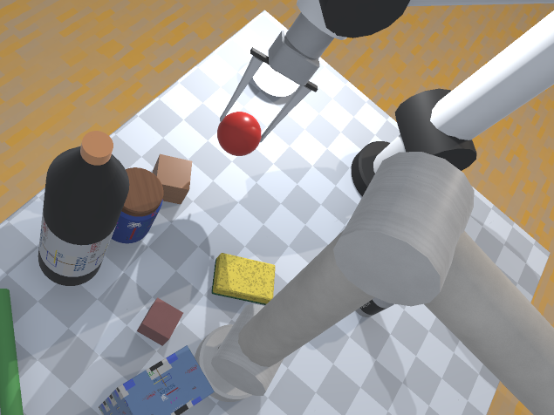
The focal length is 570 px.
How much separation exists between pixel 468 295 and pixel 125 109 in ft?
5.265

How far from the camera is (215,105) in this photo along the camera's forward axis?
1017mm

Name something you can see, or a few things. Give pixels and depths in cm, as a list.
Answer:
- jar (139, 206): 75.2 cm
- cube (174, 177): 85.9 cm
- box (160, 389): 60.9 cm
- bottle (81, 209): 58.0 cm

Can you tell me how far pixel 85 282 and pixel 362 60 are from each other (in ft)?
6.163

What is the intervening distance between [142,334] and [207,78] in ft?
1.598

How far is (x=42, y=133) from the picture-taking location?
1.687m

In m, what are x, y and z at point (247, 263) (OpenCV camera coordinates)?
(-0.046, 0.087, 0.872)

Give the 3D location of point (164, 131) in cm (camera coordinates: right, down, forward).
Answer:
(-19.1, -12.9, 95.0)

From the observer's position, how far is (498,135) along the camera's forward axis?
253.6cm

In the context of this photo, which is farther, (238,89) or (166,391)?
(238,89)

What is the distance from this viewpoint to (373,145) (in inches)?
42.47

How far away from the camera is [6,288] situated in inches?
29.26

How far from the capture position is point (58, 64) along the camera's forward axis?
1.814 metres

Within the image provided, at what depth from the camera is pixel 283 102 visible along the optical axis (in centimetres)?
108.4

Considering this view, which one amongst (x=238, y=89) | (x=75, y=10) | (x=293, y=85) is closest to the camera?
(x=238, y=89)

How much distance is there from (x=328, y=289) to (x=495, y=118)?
0.506m

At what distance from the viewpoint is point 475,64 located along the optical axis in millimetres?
2696

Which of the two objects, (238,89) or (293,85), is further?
(293,85)
